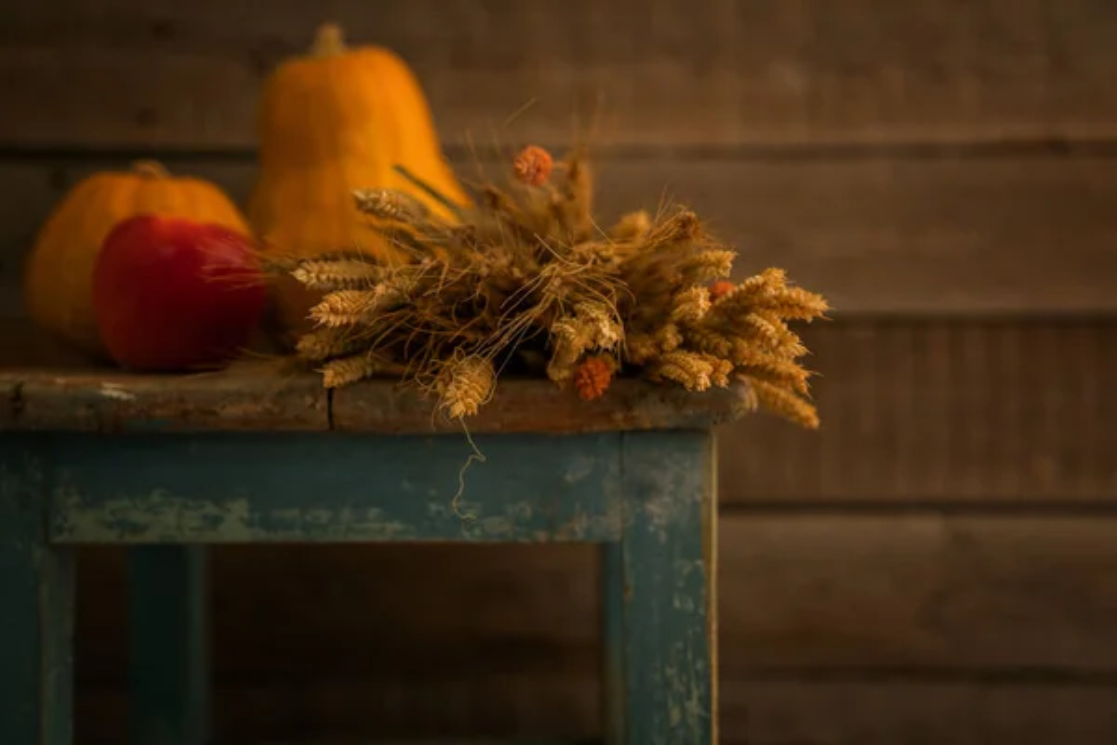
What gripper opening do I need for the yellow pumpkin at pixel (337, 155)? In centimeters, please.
Around 11.1 cm

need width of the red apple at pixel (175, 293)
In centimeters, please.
Around 7.8 cm

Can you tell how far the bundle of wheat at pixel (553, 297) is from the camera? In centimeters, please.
Around 69.2 cm

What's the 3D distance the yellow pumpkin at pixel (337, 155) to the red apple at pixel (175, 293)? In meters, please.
Around 0.133 m

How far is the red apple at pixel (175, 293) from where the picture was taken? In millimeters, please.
Around 759 mm

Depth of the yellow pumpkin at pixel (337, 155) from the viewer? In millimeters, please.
Around 851 mm

